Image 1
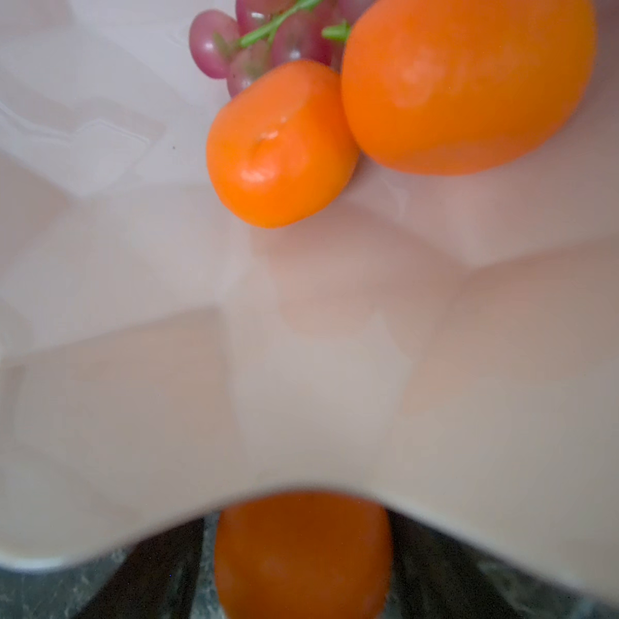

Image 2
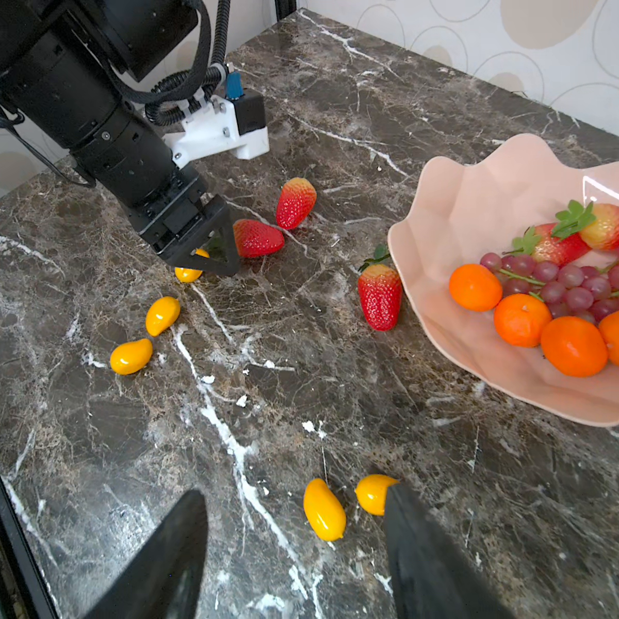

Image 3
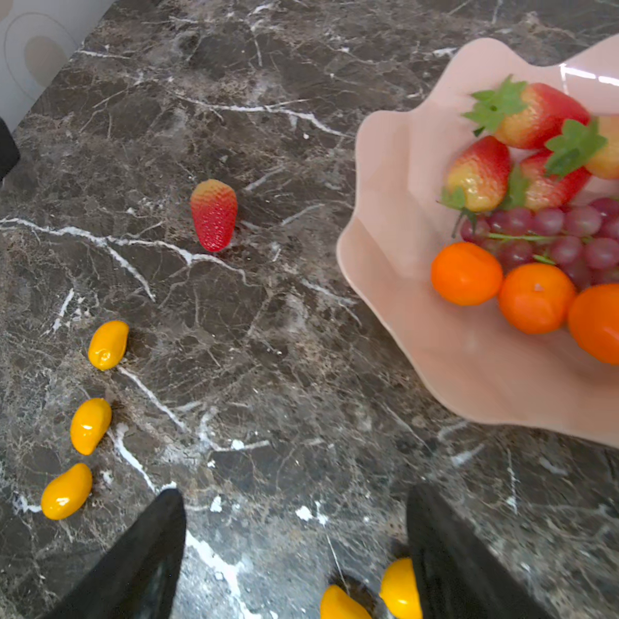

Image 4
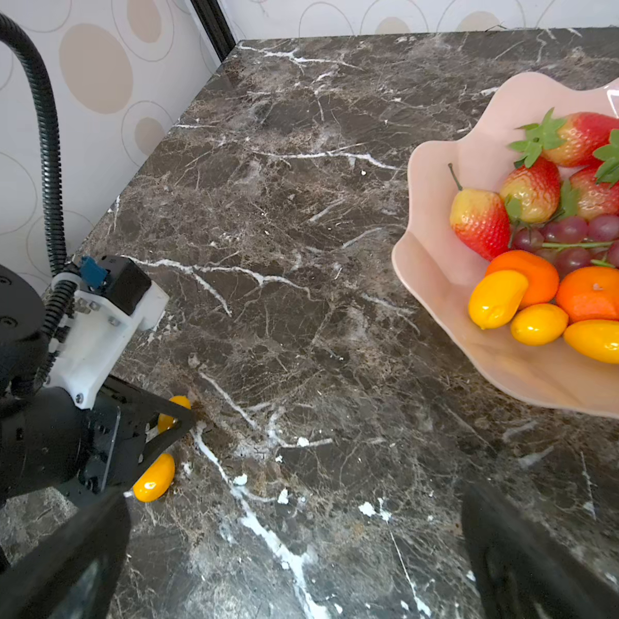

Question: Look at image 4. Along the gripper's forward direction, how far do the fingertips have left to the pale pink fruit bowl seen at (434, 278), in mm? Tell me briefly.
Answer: 167 mm in the pointing direction.

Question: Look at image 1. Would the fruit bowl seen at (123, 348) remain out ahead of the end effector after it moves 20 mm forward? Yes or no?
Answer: No

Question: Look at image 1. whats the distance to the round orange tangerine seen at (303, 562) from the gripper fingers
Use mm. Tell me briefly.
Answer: 20 mm.

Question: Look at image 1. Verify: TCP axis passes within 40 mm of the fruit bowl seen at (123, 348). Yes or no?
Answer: No

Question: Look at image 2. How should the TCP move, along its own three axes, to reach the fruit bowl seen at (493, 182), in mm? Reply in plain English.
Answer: About 200 mm to the right, 34 mm up and 296 mm forward.

